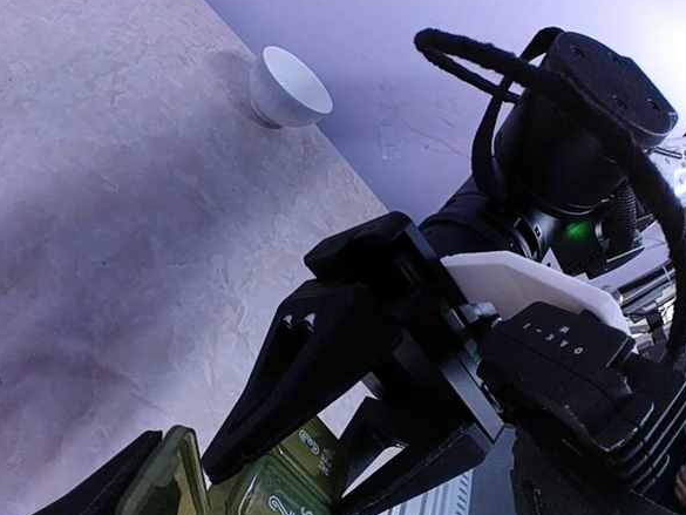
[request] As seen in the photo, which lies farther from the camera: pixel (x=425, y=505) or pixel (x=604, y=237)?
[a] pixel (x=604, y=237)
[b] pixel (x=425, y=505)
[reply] b
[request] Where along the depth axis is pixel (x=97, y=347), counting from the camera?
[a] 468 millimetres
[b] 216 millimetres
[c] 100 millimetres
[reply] b
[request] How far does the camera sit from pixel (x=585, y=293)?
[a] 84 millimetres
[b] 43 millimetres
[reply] a
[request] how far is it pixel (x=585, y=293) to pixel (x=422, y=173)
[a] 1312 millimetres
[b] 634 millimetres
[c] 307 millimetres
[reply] b
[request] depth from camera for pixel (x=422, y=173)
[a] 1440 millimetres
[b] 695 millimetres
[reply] b
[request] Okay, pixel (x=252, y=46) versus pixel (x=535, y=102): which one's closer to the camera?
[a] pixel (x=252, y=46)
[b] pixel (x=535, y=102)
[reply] b
